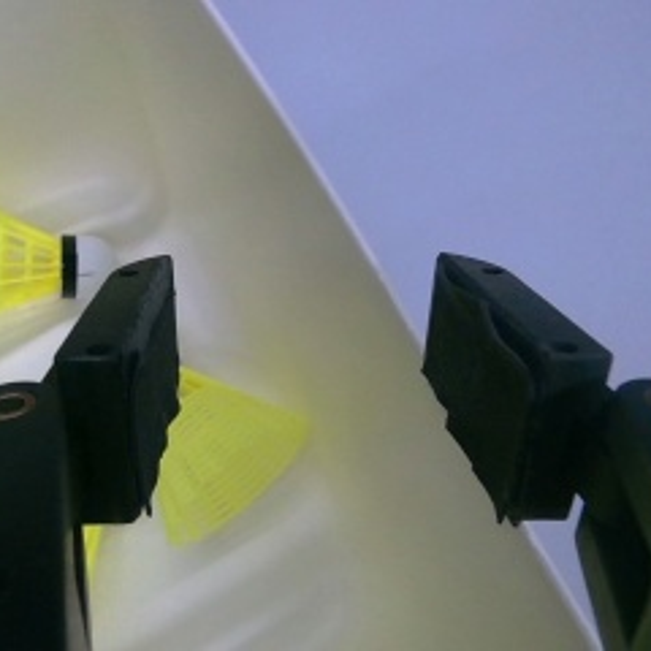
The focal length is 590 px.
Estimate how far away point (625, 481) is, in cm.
6.8
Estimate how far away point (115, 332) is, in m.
0.08
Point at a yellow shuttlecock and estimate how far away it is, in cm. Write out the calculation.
Pixel: (237, 440)
Endpoints: (214, 531), (246, 394)
Size in pixels = √((246 − 214)² + (531 − 394)²) = 141 px
Actual size ≈ 5.7 cm
Distance = focal length × actual size / size in pixels = 590 × 5.7 / 141 = 23.9 cm
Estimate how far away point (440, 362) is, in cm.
10.5
